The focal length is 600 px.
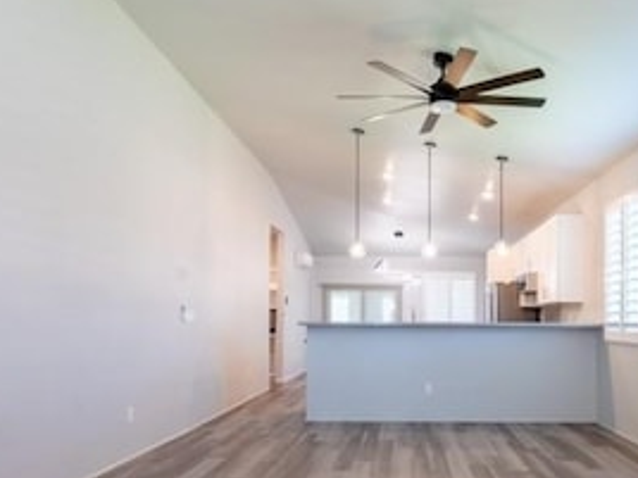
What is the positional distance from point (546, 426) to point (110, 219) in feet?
14.4

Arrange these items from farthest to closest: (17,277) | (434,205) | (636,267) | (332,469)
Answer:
(434,205)
(636,267)
(332,469)
(17,277)

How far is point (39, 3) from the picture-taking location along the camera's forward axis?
3.77 meters

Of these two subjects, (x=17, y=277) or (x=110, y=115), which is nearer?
(x=17, y=277)

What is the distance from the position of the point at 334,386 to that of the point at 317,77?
3.14m

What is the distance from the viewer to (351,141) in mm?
6455

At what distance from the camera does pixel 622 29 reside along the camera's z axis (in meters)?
3.45

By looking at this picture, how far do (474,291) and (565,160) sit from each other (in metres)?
7.33

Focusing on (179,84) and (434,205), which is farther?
(434,205)

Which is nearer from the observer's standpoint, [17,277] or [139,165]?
[17,277]

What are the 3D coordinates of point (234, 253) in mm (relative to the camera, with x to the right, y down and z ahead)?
(-902, 224, 7154)

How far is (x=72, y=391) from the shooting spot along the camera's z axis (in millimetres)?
3822

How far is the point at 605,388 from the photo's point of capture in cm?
558

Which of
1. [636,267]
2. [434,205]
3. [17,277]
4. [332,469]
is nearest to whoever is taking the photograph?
[17,277]

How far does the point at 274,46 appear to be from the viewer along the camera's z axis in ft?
14.6

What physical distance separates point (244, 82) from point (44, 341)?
8.72ft

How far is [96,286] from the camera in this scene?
4182 mm

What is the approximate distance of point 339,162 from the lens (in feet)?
24.2

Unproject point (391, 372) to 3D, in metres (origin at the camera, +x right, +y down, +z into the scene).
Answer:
(0.80, 1.45, 6.27)

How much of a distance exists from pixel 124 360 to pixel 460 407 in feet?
11.1

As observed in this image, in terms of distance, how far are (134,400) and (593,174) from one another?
4977 mm

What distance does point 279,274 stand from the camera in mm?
9683

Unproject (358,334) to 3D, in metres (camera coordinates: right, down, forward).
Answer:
(0.46, 1.05, 6.40)
